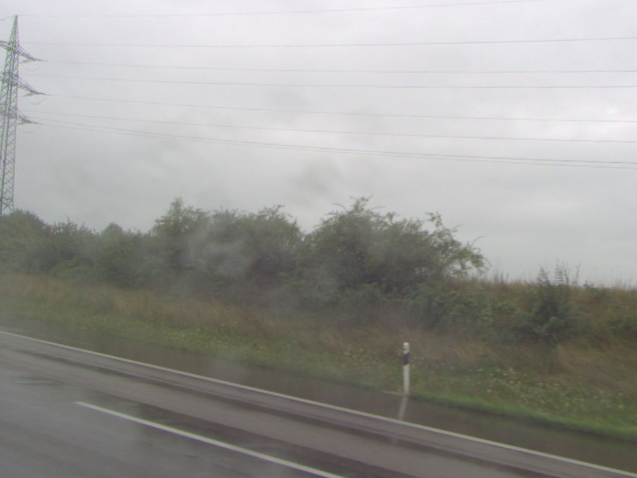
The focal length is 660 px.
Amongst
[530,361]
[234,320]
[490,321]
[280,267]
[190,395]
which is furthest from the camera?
[280,267]

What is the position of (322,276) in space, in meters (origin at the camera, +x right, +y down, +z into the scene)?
(0.17, 1.31, 23.75)

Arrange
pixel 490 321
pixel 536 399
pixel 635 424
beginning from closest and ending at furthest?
pixel 635 424 → pixel 536 399 → pixel 490 321

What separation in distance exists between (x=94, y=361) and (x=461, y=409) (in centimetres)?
732

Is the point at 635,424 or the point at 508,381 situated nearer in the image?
the point at 635,424

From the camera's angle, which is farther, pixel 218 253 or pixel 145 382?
pixel 218 253

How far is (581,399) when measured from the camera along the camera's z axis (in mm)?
14385

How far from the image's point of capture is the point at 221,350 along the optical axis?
17576 mm

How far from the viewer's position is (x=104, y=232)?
1312 inches

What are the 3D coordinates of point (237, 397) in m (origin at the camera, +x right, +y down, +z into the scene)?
(-1.27, 2.40, 10.28)

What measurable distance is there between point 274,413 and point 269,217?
18.4 meters

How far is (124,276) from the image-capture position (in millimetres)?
27398

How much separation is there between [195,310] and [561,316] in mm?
12421

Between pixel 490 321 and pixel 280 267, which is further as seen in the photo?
pixel 280 267

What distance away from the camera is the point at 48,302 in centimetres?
2662

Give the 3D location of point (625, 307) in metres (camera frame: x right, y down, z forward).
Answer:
(8.65, 1.82, 18.11)

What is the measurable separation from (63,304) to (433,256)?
14524mm

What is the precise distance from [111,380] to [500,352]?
10600 millimetres

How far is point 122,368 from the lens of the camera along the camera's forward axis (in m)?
12.0

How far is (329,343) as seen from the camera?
1923 centimetres

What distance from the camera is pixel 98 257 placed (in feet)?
98.9

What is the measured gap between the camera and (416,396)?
1383cm

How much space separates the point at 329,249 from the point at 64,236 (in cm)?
1451
